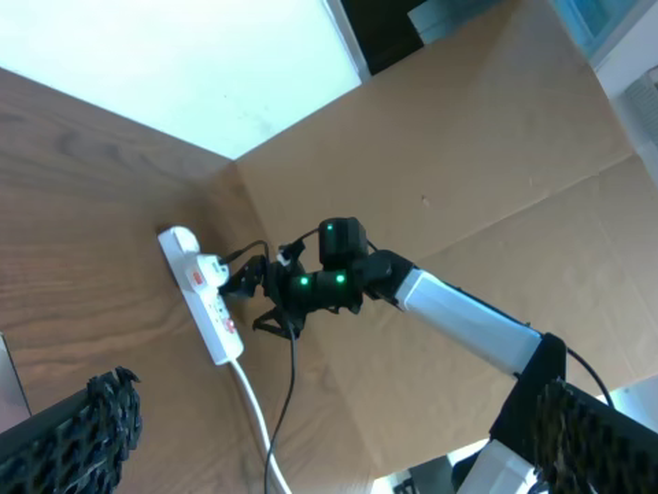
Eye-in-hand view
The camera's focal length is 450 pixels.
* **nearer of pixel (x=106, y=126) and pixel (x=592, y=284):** pixel (x=106, y=126)
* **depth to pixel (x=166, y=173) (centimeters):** 75.9
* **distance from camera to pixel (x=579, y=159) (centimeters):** 87.5
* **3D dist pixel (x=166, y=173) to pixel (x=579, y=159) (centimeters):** 78.6
